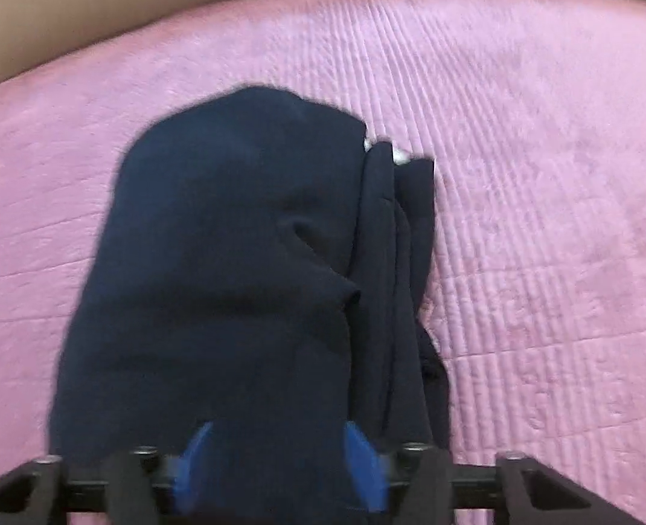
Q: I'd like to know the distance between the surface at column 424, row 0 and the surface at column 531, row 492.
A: 0.598 meters
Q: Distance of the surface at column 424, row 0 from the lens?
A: 0.513 meters
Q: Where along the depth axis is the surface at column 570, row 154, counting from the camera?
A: 0.312 meters
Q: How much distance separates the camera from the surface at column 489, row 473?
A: 0.080 meters
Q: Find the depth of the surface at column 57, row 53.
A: 0.630 meters
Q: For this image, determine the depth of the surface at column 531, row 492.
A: 0.073 meters
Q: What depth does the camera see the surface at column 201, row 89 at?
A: 0.431 meters
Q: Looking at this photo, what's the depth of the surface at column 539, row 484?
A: 0.074 meters
